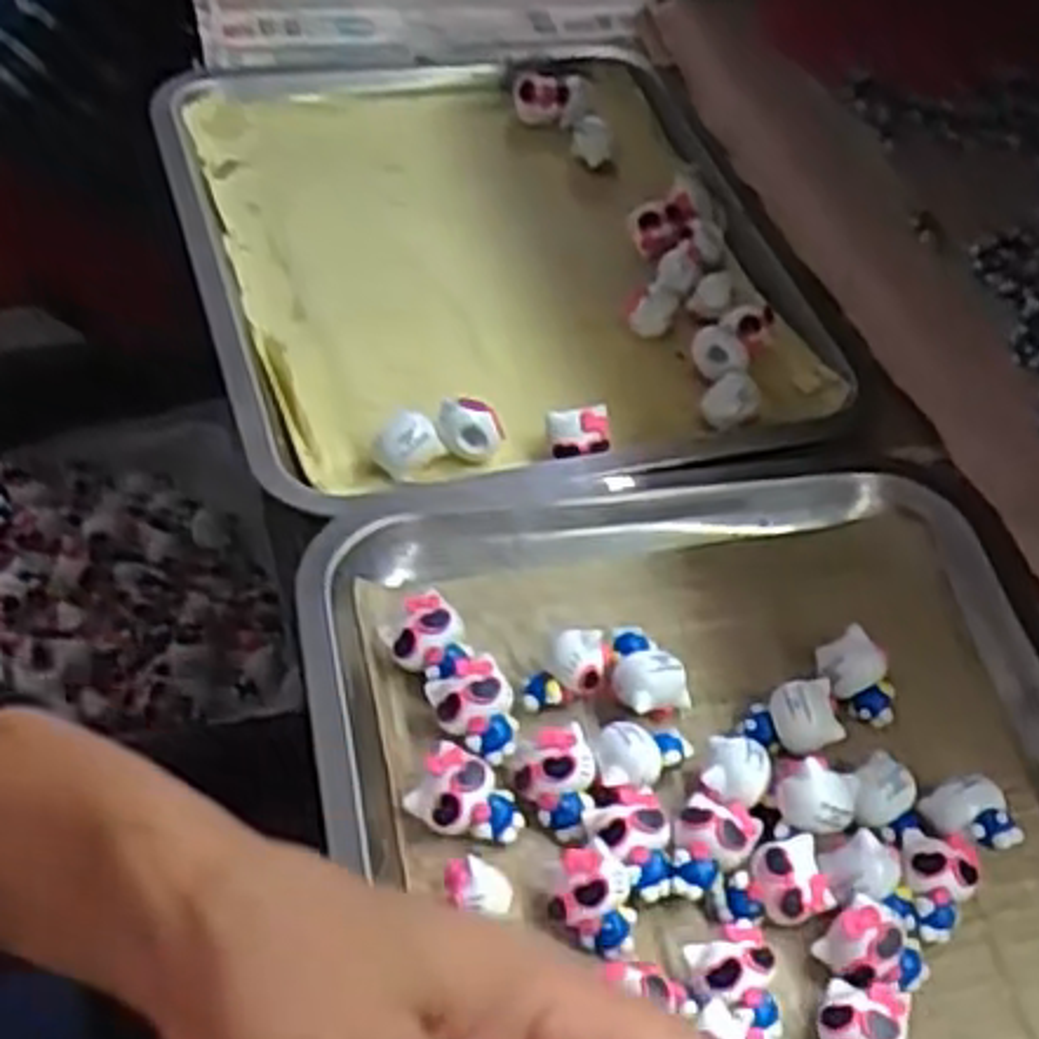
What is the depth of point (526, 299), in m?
0.620
